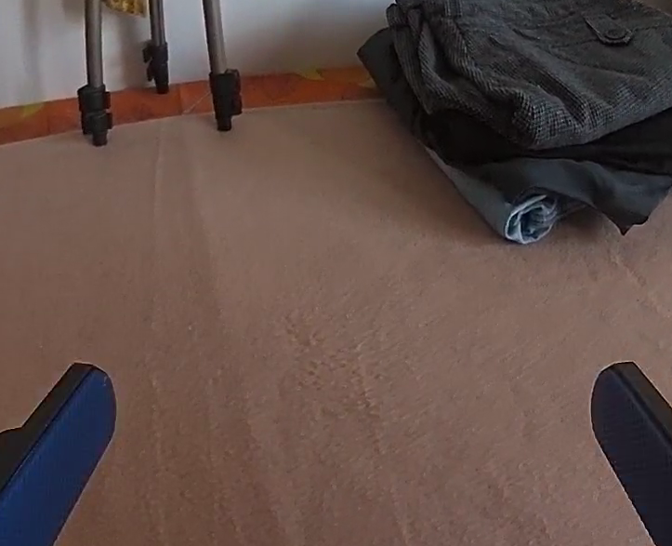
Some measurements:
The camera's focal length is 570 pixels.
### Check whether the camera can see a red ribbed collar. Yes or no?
no

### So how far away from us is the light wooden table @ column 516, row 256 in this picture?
This image doesn't seem to have a light wooden table in it.

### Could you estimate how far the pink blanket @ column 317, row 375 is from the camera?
The depth of the pink blanket @ column 317, row 375 is 306 millimetres.

